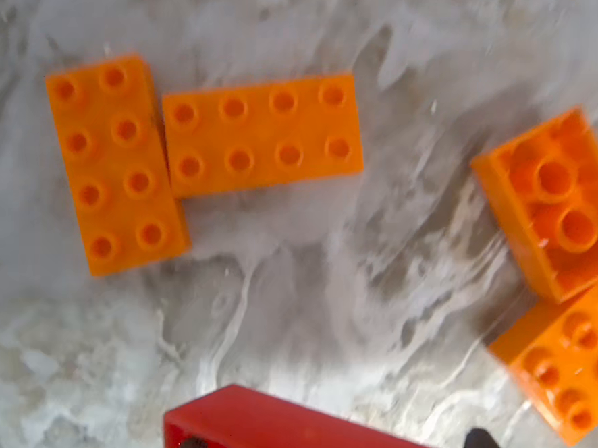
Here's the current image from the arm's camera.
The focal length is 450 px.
Length of the orange brick located at (102, 98)? I need it in m. Roughly is fine.
Around 0.06 m.
is the orange brick located at (102, 98) thinner than 0.013 m across
Yes or no?
No.
Give the depth of the orange brick located at (102, 98) relative to the camera. I need it in m. Roughly is fine.
Around 0.15 m.
